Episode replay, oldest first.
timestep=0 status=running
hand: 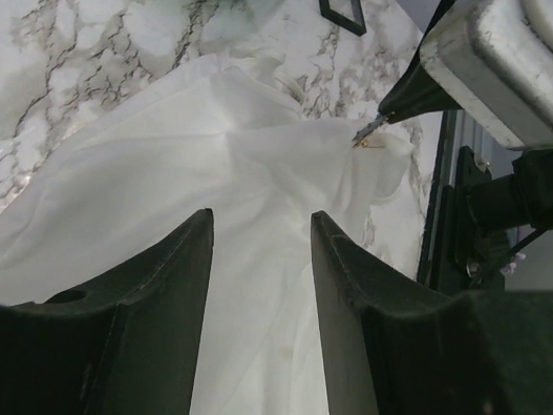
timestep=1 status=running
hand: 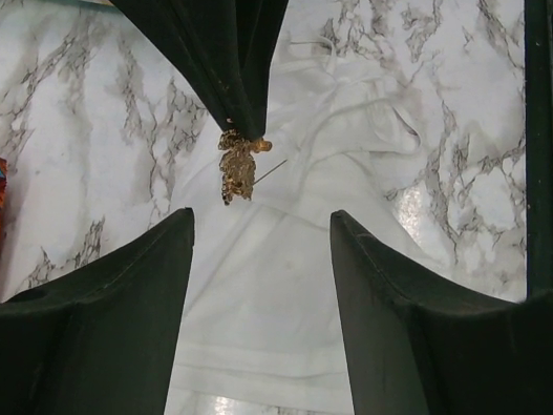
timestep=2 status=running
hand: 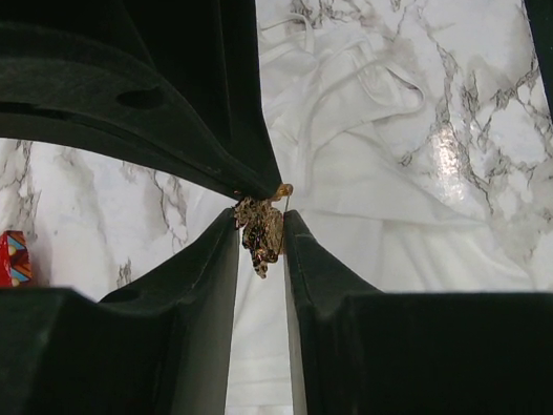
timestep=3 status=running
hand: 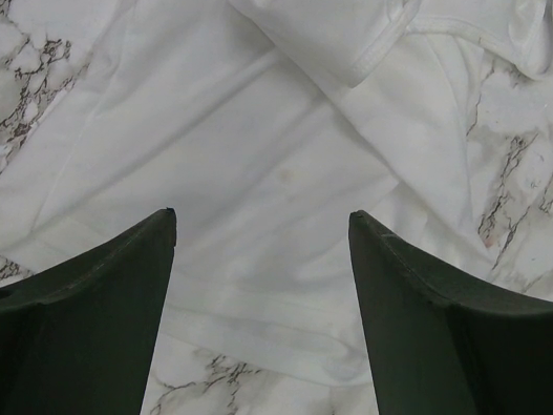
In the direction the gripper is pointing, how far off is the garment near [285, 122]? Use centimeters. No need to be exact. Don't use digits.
Eight centimetres
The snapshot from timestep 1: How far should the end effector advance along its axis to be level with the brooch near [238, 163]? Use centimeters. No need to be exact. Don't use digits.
Two centimetres
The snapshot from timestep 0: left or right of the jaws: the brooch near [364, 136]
Right
